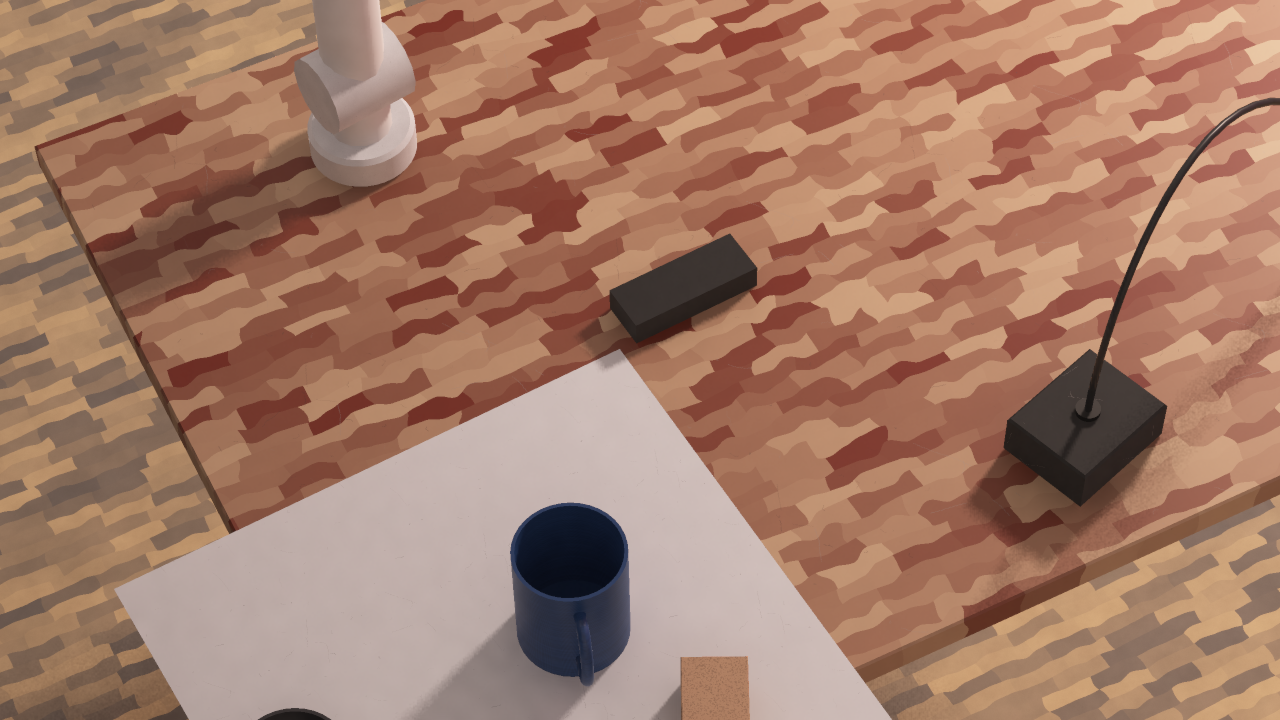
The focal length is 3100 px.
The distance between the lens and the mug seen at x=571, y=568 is 2.46 m.
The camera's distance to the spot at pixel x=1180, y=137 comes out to 2.75 m.
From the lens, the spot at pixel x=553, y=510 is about 2.39 m away.
